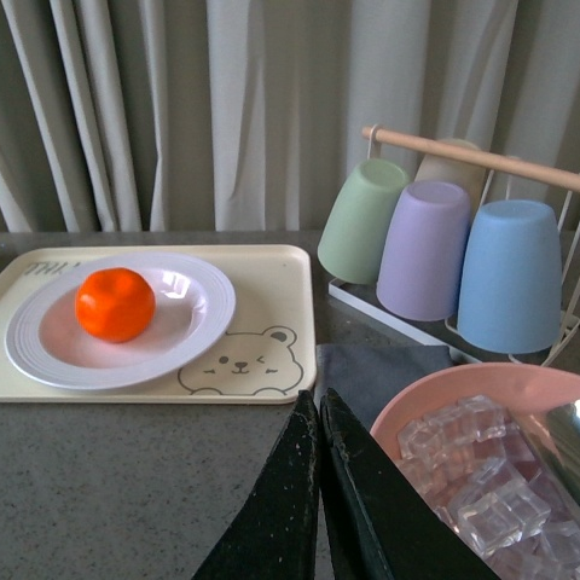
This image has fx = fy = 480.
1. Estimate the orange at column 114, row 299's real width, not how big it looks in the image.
Around 7.3 centimetres
